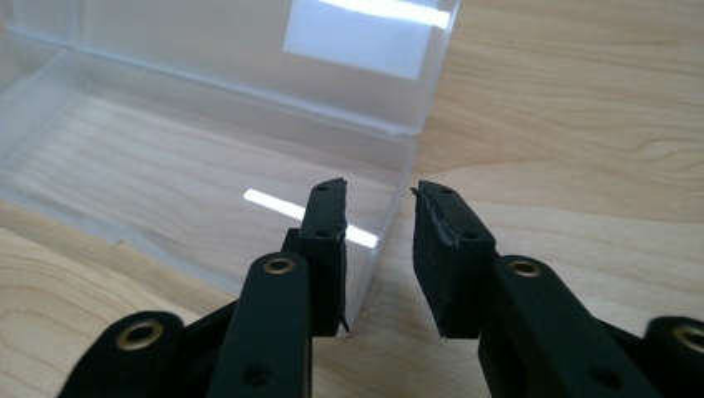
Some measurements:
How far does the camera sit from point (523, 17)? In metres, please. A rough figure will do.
The camera is 0.20 metres from point (523, 17).
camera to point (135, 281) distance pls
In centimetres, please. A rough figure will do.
I'd say 13 centimetres.
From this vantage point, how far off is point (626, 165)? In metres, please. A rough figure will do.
0.14 metres from the camera.
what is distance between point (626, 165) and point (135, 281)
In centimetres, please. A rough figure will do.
About 19 centimetres.
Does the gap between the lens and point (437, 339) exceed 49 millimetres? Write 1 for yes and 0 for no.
1
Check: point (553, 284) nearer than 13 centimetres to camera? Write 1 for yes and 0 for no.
1
